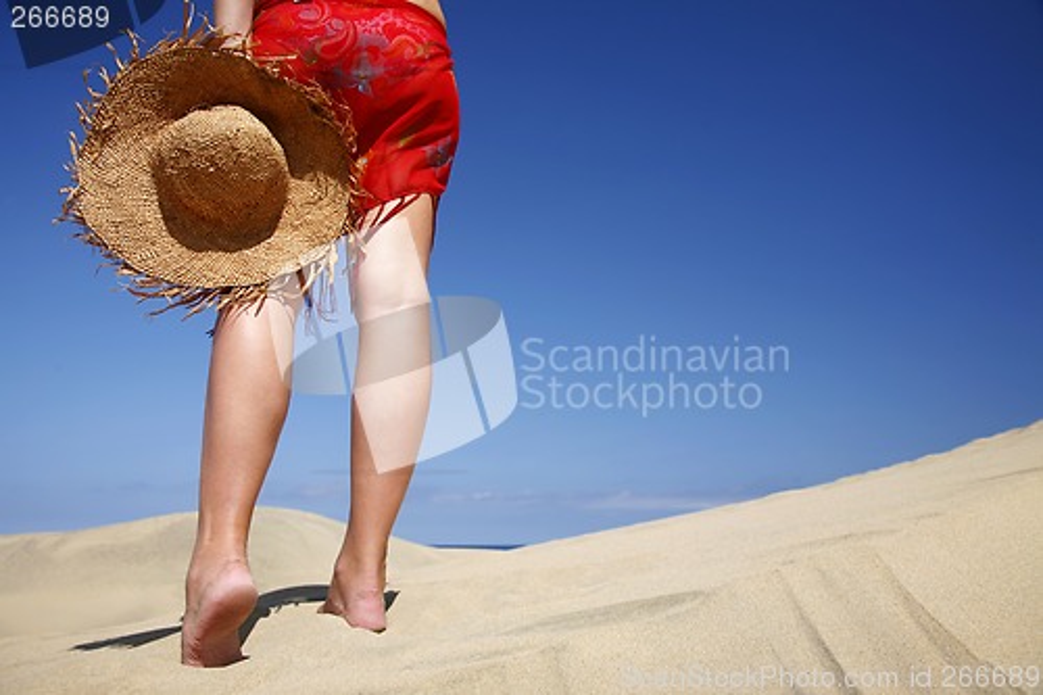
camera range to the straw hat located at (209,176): 1.91 meters
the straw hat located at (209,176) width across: 0.40 meters
